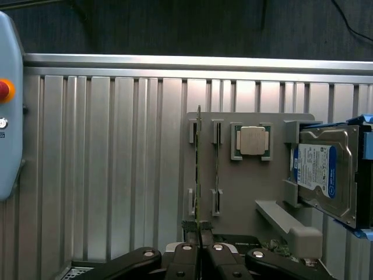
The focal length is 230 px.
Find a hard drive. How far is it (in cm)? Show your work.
Location: (326, 175)
Edges: (330, 125), (332, 216)
Apparent span = √((332 − 330)² + (216 − 125)²) = 91 px
Physical span ≈ 10.2 cm
Distance = focal length × physical span / apparent span = 230 × 10.2 / 91 = 25.8 cm
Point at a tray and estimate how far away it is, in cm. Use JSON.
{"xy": [245, 192], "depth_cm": 36.9}
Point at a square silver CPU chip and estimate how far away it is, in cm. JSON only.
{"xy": [252, 140], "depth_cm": 35.3}
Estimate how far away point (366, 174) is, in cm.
21.7
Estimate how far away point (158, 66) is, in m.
0.378
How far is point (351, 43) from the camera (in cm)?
124.0
